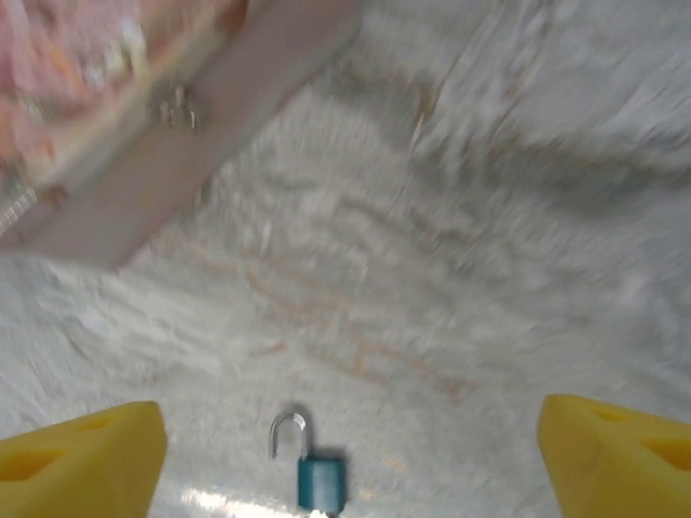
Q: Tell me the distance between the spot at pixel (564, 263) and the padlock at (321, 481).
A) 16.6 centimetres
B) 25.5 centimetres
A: A
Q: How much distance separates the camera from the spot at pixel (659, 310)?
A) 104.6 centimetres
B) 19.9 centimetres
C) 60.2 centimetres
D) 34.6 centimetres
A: B
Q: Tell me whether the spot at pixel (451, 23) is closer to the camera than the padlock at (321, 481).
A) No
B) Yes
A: A
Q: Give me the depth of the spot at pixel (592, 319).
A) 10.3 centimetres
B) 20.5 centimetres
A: B
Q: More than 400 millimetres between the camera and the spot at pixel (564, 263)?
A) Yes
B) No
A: B
